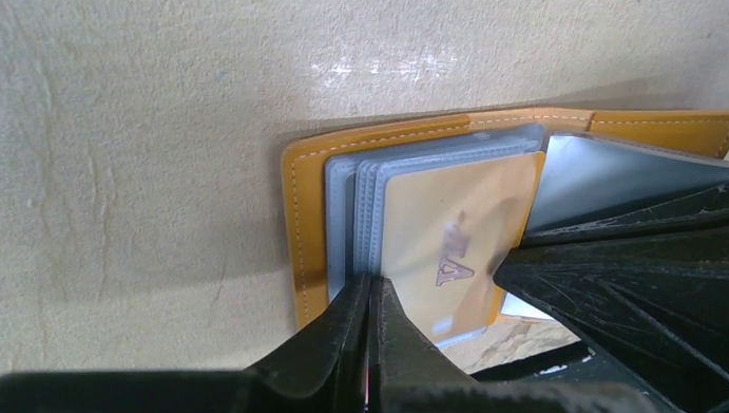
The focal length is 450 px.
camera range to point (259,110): 11.9 centimetres.
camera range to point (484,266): 16.0 centimetres.
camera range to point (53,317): 13.8 centimetres.
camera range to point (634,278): 13.6 centimetres.
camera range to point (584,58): 13.9 centimetres.
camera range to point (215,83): 11.2 centimetres.
